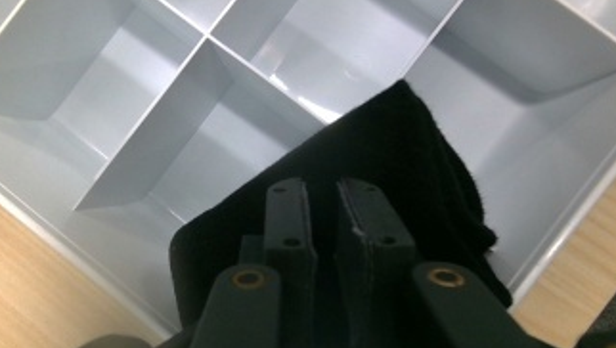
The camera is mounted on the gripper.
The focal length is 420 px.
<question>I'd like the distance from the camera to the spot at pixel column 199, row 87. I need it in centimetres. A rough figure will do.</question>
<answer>About 16 cm</answer>
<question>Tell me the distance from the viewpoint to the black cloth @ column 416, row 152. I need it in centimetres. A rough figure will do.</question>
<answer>About 10 cm</answer>
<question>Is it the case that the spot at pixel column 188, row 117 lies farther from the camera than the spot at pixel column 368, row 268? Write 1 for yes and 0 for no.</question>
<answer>1</answer>
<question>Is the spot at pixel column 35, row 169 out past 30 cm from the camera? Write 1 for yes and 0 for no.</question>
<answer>0</answer>
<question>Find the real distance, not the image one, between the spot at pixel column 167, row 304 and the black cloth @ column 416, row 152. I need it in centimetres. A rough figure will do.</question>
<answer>About 8 cm</answer>
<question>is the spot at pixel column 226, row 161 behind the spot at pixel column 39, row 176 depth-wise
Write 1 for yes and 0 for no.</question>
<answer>1</answer>
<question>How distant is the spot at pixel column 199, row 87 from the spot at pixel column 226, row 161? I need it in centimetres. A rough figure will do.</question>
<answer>About 4 cm</answer>
